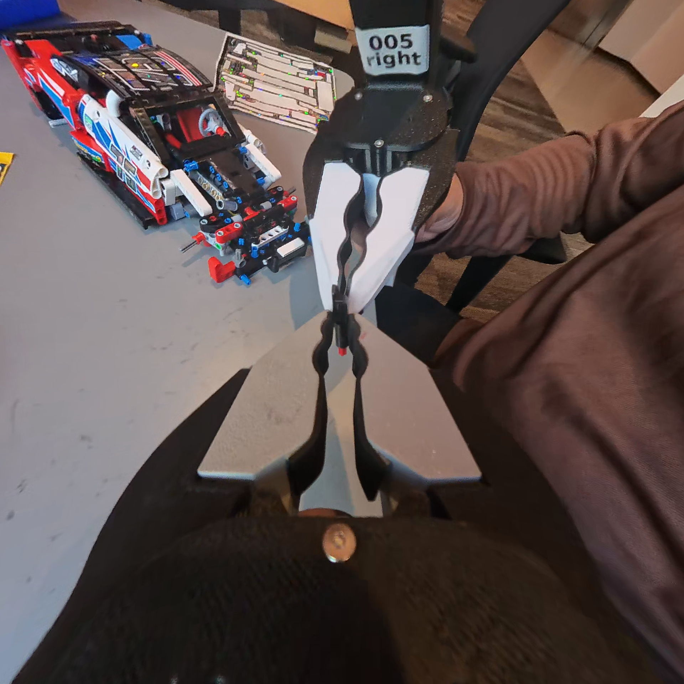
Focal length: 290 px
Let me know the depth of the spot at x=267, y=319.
The depth is 9.2 in.
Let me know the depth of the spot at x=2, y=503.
The depth is 5.8 in.
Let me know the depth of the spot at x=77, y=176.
The depth is 9.7 in.
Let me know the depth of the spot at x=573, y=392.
The depth is 8.2 in.
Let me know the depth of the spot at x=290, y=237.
The depth is 10.3 in.
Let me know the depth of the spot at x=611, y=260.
The depth is 9.5 in.
